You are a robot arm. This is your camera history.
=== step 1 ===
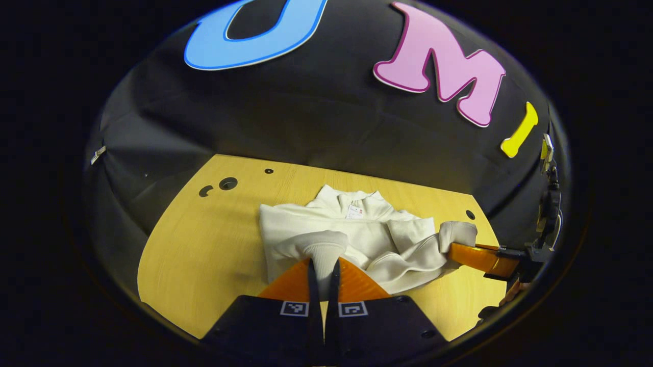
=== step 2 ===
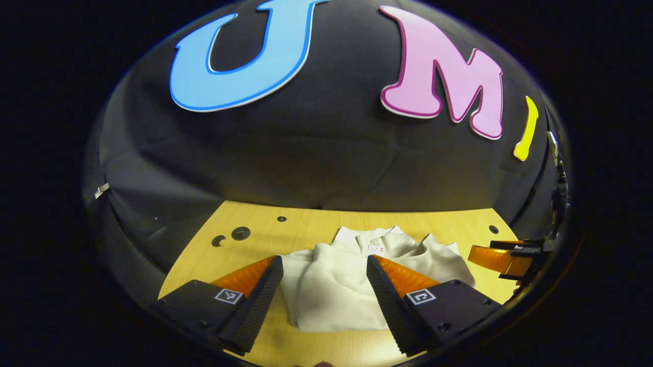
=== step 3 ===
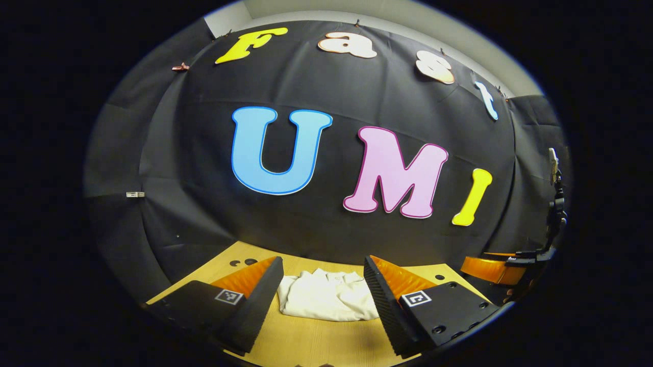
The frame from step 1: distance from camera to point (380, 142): 14 inches.
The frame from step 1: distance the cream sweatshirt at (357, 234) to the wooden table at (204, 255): 12 inches.
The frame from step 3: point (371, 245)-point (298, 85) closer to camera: Point (298, 85).
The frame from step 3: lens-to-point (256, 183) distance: 19 inches.
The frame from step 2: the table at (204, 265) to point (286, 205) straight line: 11 inches.
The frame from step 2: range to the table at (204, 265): 10 inches.
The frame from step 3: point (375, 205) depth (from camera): 19 inches.
